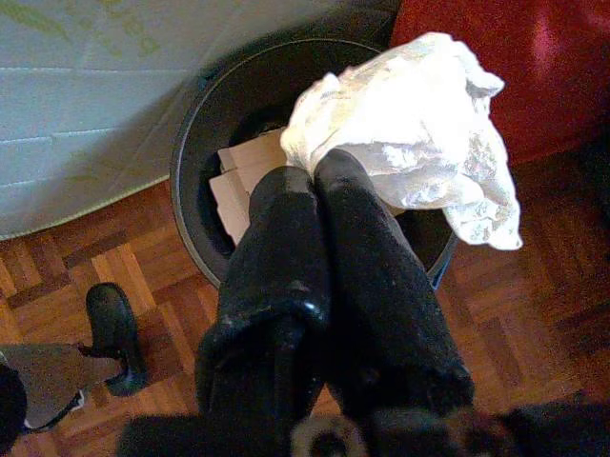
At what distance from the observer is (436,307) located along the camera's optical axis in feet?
0.210

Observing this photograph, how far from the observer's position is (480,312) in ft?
2.168

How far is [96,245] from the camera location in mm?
663

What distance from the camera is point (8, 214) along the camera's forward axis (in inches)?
20.16

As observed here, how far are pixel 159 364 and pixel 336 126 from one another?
0.675m

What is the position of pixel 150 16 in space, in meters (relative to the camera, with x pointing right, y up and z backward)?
(-0.109, 0.149, -0.272)

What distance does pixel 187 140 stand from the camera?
37.2 cm

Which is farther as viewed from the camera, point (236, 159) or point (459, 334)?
point (459, 334)

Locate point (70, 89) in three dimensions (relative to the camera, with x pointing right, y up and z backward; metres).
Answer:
(-0.189, 0.110, -0.311)

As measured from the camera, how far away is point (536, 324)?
2.155ft

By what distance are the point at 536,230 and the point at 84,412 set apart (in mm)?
853

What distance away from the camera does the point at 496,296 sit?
659mm

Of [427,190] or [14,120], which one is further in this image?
[14,120]

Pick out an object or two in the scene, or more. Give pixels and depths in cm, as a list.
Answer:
- round black bin [190, 143]: 37.9 cm
- crumpled white paper wad [409, 132]: 10.9 cm

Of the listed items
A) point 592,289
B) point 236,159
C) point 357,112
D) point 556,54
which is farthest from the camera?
point 592,289

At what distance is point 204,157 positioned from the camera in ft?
1.360

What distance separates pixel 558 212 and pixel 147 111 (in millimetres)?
663

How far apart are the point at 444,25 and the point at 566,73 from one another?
0.116 meters
